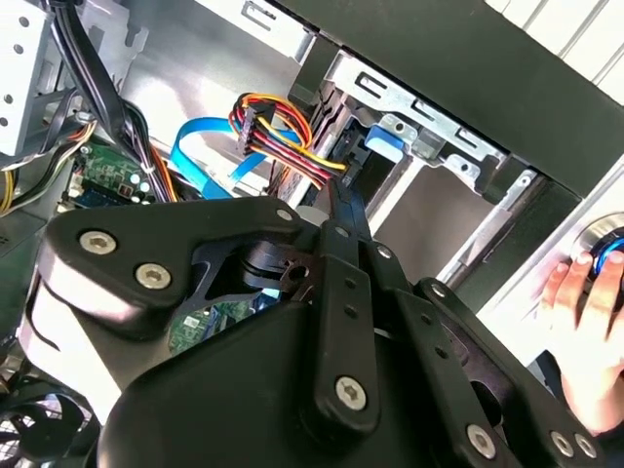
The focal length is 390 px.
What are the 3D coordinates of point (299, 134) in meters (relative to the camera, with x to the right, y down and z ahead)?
(-0.006, -0.055, 0.219)

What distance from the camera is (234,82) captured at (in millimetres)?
301

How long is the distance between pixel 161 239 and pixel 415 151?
12.1cm

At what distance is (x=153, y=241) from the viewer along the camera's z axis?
8.1 centimetres

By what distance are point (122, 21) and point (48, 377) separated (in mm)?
315

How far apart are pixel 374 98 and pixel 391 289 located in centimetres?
7.6

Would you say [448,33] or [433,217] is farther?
[433,217]

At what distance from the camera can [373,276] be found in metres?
0.12

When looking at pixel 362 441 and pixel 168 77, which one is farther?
pixel 168 77

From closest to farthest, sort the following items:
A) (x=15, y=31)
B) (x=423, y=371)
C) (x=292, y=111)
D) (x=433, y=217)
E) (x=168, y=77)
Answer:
(x=423, y=371) → (x=15, y=31) → (x=292, y=111) → (x=433, y=217) → (x=168, y=77)

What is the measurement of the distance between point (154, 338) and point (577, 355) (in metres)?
0.44

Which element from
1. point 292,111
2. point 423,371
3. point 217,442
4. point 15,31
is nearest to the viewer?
point 217,442

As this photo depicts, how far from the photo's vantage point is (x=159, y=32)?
283 millimetres

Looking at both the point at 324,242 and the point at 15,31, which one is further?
the point at 15,31

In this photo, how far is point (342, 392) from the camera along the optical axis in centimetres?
6.5

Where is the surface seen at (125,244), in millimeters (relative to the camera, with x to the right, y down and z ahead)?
(-37, 3, 77)

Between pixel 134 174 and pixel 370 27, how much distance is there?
24.2 centimetres

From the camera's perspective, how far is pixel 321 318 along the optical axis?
0.08 meters

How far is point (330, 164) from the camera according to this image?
167 mm

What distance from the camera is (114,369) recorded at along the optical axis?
64mm

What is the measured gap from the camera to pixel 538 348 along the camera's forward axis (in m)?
0.44

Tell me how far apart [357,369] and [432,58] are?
4.47 inches

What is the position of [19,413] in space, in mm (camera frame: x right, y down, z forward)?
(-246, 154, 322)
